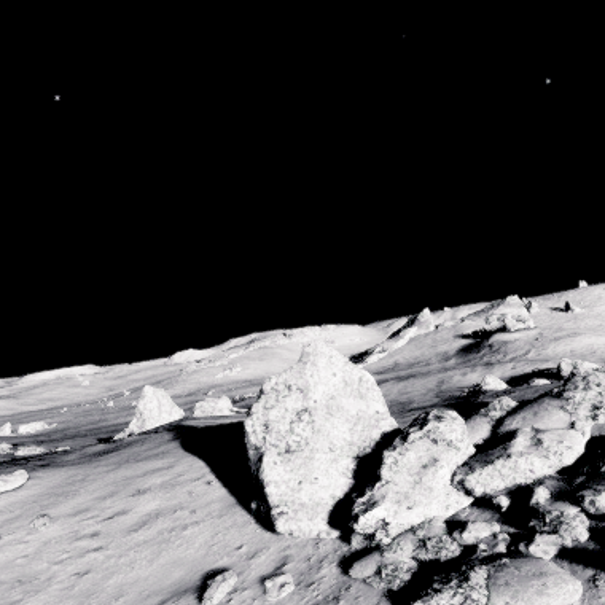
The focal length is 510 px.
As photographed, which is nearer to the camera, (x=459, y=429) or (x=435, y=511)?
(x=435, y=511)

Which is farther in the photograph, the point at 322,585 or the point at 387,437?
the point at 387,437

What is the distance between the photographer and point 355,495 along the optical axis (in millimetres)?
8821

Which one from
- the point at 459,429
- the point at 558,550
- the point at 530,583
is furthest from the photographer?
the point at 459,429

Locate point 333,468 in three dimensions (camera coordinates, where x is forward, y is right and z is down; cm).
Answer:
(960, 62, 331)

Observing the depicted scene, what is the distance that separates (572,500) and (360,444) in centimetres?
402

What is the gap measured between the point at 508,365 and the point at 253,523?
62516 mm

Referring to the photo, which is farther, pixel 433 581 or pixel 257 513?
pixel 257 513

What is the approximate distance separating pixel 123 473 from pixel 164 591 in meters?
6.30

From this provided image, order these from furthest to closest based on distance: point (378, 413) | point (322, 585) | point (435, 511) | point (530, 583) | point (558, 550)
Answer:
point (378, 413) → point (435, 511) → point (322, 585) → point (558, 550) → point (530, 583)

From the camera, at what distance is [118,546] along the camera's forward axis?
402 inches

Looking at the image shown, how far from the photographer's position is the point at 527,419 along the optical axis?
376 inches

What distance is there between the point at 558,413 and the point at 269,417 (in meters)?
5.68

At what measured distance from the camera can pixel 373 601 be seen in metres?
6.72

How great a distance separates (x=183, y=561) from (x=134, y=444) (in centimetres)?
916

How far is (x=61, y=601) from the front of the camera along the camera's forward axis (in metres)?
8.84

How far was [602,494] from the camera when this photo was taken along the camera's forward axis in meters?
6.80

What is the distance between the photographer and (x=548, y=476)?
7874 millimetres

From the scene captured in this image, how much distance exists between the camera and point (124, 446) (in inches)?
692

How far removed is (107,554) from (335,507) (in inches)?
190

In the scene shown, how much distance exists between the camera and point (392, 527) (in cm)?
790

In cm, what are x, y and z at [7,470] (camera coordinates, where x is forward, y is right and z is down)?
(1645, -951, 560)

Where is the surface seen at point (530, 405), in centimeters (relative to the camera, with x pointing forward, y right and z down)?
(1009, 468, 219)
